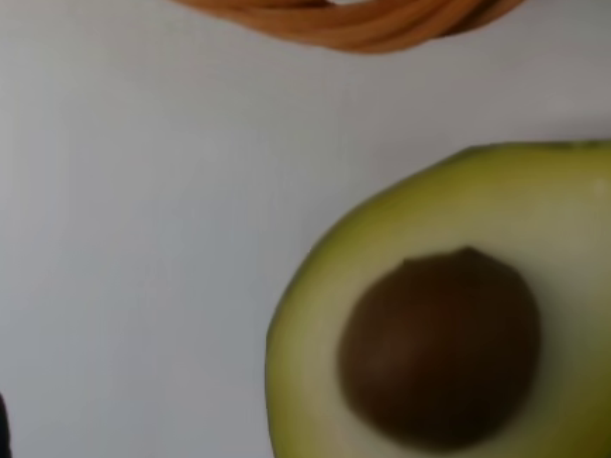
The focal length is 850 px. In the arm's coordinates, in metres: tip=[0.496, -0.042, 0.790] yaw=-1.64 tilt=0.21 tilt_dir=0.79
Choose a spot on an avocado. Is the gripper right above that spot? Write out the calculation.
Avocado: pixel (468, 341)
Going straight down, the gripper lands at: (365, 322)
Offset right in the picture ≈ 0.018 m
Offset up in the picture ≈ -0.001 m
Picture right, in the arm's axes = (cos(yaw), sin(yaw)) = (cos(-1.64), sin(-1.64)) = (-0.069, -0.998)
Picture up, in the arm's axes = (-sin(yaw), cos(yaw)) = (0.998, -0.069)
Move = offset right × picture right + offset up × picture up = 0.018 × (-0.069, -0.998) + (-0.001) × (0.998, -0.069) = (-0.002, -0.018) m
Target = tip + move = (0.496, -0.042) + (-0.002, -0.018) = (0.494, -0.060) m
Length of the move = √((-0.002)² + (-0.018)²) = 0.018 m
Lined up (within 0.02 m)? 0.018 < 0.02, so yes
